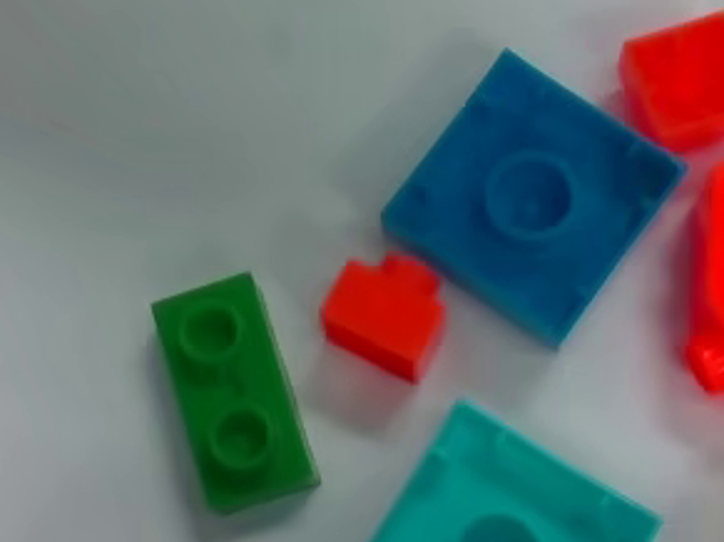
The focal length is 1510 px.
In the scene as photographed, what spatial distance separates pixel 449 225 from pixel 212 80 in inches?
1.80

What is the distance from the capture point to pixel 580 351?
0.220 meters

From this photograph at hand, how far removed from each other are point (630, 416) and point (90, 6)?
0.105 metres

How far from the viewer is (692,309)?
0.713 ft

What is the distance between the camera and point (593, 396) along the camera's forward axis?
21.9 cm

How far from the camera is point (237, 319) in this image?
0.212 m

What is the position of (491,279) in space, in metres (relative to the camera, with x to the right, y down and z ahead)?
(0.018, 0.001, 0.215)

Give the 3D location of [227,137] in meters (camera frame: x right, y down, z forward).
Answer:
(-0.021, -0.021, 0.232)

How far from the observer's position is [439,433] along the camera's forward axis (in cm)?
20.7

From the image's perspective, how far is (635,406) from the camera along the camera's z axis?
218 mm

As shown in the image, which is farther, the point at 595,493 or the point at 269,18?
the point at 269,18

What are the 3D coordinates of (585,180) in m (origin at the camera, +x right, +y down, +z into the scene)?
(0.032, -0.013, 0.218)

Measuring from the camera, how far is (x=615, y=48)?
232 mm

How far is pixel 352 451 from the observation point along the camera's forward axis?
218 mm

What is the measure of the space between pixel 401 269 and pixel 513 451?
0.097ft

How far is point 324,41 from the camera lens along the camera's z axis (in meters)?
0.235

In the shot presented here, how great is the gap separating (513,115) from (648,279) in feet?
0.101

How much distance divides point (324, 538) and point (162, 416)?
0.029m
